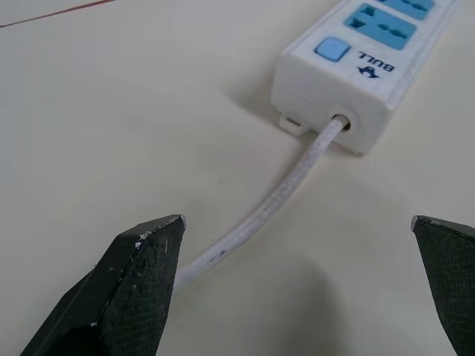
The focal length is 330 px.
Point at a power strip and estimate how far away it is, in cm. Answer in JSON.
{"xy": [353, 67], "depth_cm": 14.8}
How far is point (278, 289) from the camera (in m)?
0.12
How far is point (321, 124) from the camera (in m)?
0.16
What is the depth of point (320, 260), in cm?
12.3
